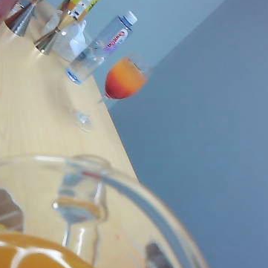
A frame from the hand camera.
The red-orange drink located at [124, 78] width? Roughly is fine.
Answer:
about 9 cm
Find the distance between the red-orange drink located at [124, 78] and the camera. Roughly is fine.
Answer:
about 73 cm
